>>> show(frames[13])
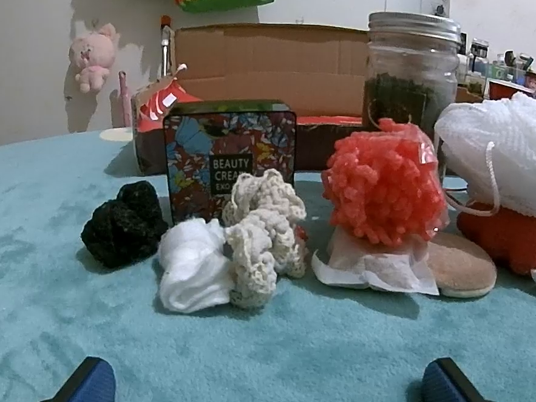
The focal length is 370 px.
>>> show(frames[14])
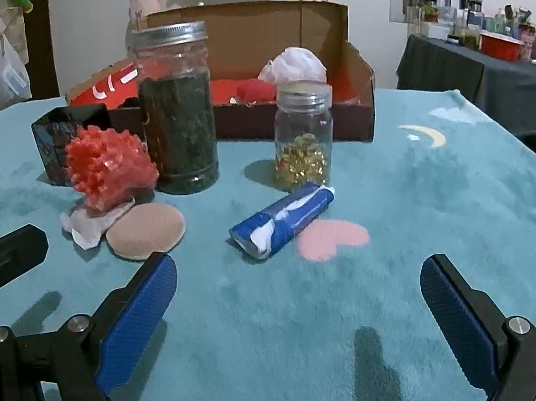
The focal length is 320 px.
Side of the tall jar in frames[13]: right.
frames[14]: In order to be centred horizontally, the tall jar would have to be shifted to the right.
